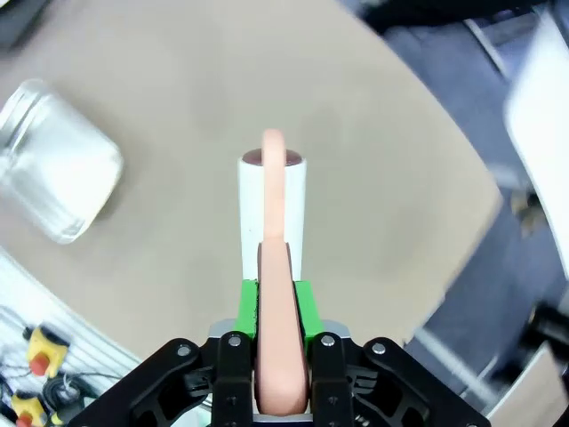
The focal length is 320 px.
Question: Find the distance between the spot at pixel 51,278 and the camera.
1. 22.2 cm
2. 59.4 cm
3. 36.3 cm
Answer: 3

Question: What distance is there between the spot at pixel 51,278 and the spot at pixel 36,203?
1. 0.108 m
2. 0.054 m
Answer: 1

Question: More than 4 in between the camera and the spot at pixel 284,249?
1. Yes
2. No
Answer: 1

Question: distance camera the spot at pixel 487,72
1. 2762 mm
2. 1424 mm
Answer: 2

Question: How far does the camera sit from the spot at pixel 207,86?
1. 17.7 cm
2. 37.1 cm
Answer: 2

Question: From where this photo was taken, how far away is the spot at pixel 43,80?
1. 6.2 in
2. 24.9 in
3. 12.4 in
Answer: 3

